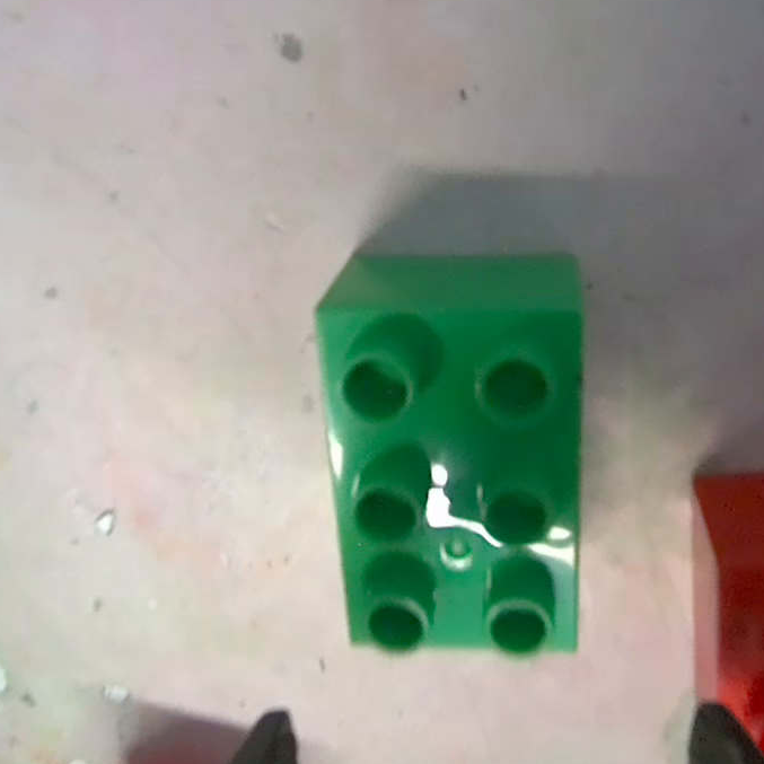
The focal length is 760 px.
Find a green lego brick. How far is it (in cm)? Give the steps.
Pixel: (453, 340)
Opposite edges: (330, 455), (579, 455)
Size in the image = 579 - 330 = 249 px
Physical size ≈ 3.0 cm
Distance = focal length · physical size / size in the image = 760 · 3.0 / 249 = 9.2 cm
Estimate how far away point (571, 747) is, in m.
0.136
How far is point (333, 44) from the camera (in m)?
0.097
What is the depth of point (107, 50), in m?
0.099
